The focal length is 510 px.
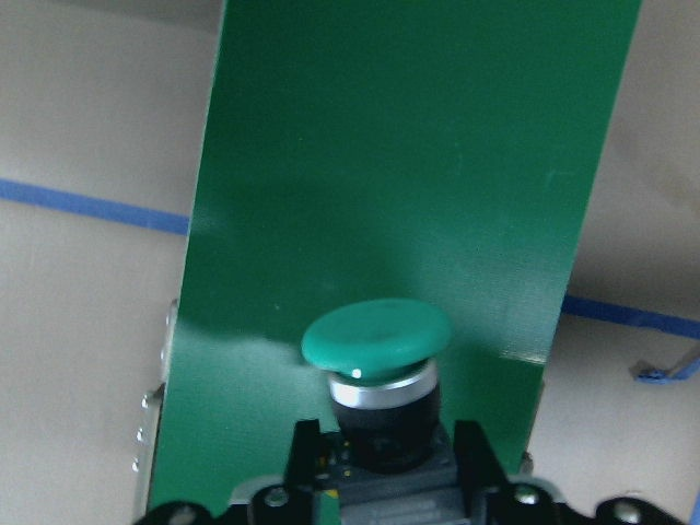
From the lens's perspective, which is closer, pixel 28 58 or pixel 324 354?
pixel 324 354

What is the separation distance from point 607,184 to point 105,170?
25.4 cm

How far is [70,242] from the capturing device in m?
0.257

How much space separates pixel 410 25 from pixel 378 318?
0.332 ft

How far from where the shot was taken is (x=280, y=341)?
188 millimetres

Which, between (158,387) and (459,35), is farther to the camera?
(158,387)

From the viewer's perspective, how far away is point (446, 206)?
0.183 meters

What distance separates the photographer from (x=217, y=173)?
0.586 ft

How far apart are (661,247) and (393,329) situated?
0.633 feet

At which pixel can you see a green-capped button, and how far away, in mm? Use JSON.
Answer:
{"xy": [374, 336], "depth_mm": 145}

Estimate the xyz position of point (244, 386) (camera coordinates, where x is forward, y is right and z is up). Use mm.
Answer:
(190, -41, -47)

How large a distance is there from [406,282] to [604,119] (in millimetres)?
92

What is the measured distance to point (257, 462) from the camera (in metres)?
0.196

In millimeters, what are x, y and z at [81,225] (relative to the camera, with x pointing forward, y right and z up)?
(256, -138, 18)

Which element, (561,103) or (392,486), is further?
(561,103)

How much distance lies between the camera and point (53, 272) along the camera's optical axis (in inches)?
10.20

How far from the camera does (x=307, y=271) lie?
184 mm

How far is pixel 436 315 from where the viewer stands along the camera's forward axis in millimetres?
156
